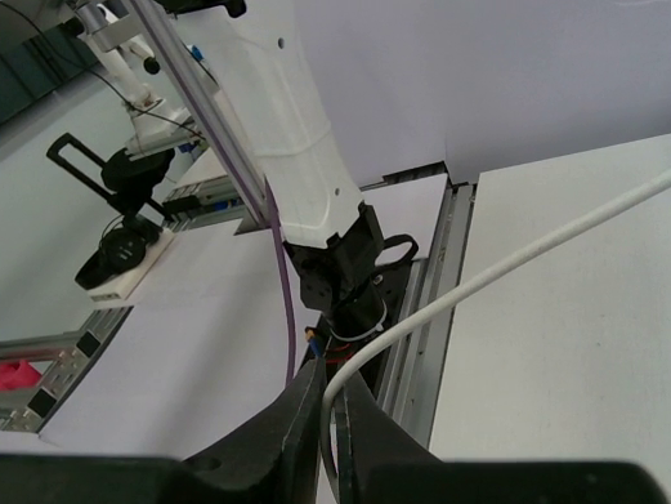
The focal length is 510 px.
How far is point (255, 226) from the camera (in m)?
0.86
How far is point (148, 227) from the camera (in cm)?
88.6
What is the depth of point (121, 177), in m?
1.59
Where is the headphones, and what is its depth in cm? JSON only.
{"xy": [124, 246], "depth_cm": 84.0}
